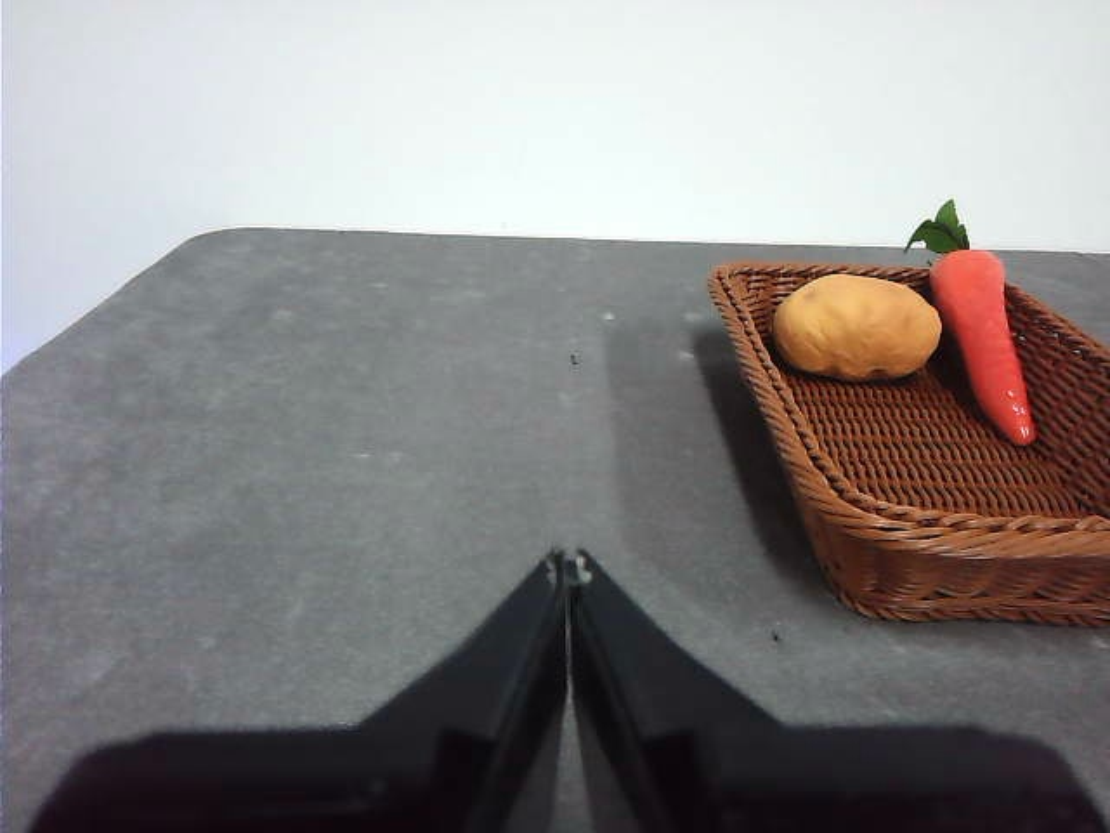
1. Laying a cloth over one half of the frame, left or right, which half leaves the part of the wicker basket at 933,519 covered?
Right.
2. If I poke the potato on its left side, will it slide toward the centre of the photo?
No.
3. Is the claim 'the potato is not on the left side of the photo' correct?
Yes.
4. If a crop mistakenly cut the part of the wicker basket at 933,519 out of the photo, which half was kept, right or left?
Left.
